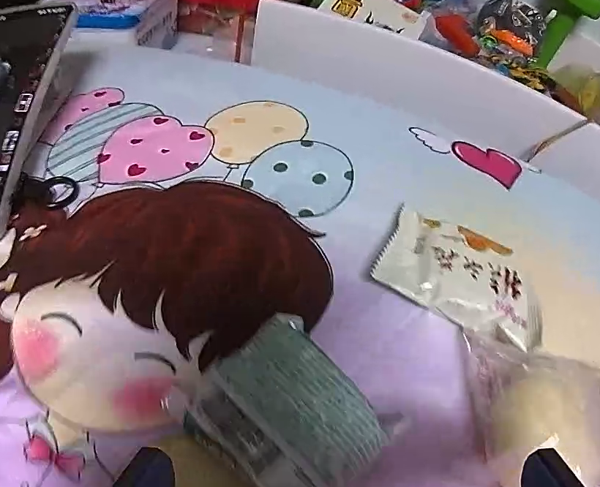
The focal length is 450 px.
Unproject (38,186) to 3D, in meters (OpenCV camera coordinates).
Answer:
(-0.148, -0.039, 0.225)

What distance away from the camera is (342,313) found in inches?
7.98

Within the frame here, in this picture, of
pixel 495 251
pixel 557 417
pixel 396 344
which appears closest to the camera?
pixel 557 417

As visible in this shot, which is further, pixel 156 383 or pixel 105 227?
pixel 105 227

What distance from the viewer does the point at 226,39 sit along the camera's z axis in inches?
18.41

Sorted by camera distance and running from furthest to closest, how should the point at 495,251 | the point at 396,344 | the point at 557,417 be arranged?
the point at 495,251, the point at 396,344, the point at 557,417

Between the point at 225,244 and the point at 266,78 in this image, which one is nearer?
the point at 225,244

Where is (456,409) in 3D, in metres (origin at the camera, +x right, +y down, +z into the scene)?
(0.069, 0.072, 0.181)

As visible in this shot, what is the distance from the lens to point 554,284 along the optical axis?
23.8 centimetres

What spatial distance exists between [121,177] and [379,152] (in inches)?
6.04

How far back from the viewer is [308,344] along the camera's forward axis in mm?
166

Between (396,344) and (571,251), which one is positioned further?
(571,251)

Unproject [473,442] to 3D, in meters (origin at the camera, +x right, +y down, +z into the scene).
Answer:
(0.076, 0.086, 0.172)

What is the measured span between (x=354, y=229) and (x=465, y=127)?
0.578 feet

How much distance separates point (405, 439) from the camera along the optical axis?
17.0cm

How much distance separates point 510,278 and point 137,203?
19.4 centimetres

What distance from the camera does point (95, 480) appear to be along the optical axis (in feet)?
0.459

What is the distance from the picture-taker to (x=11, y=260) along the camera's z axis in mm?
192

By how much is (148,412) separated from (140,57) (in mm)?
273

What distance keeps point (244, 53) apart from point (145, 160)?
0.184 meters

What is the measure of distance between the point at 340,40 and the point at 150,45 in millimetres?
203

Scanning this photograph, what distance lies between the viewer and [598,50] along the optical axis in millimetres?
500

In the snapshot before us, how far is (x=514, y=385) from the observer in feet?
0.527
